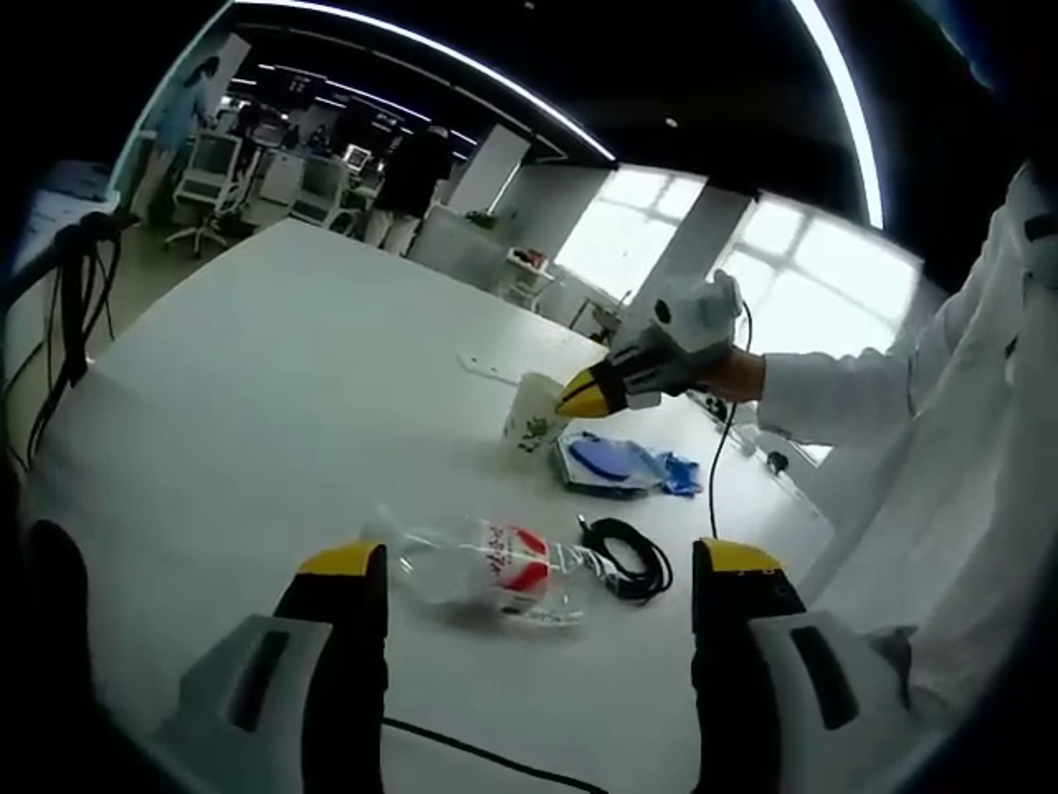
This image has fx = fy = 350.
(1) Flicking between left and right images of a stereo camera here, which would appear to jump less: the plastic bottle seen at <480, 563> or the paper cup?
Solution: the paper cup
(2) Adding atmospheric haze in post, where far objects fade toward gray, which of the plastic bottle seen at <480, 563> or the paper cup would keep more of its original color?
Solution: the plastic bottle
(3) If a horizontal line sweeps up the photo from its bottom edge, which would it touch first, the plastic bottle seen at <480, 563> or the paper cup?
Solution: the plastic bottle
